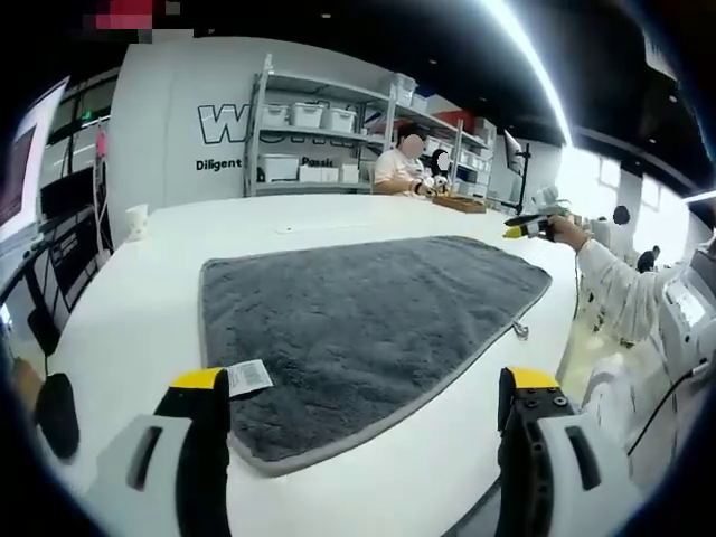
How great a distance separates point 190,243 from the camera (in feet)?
1.43

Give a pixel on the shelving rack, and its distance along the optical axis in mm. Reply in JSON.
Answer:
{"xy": [324, 134], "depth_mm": 2160}

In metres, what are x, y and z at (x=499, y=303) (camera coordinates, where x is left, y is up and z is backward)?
(-0.222, -0.057, -0.332)

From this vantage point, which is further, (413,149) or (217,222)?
(413,149)

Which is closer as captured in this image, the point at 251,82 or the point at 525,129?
the point at 251,82

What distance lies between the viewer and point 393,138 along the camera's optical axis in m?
2.84

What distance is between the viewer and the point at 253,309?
0.820 feet

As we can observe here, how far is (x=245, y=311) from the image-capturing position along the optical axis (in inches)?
9.56

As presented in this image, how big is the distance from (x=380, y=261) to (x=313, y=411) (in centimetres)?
31.0

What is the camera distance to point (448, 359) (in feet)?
0.72

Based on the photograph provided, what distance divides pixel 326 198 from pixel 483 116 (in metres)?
5.13

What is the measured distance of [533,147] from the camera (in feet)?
13.09

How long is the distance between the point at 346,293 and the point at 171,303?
0.811ft

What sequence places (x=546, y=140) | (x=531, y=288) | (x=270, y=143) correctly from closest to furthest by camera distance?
(x=531, y=288) → (x=270, y=143) → (x=546, y=140)

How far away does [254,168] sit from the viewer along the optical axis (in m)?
1.86

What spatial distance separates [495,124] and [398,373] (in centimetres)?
615.3

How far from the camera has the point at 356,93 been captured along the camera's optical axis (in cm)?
214.2

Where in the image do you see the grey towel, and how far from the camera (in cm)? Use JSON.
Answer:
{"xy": [369, 324], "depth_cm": 26.1}

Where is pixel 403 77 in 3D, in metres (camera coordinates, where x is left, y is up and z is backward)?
(-0.529, 2.430, -2.266)
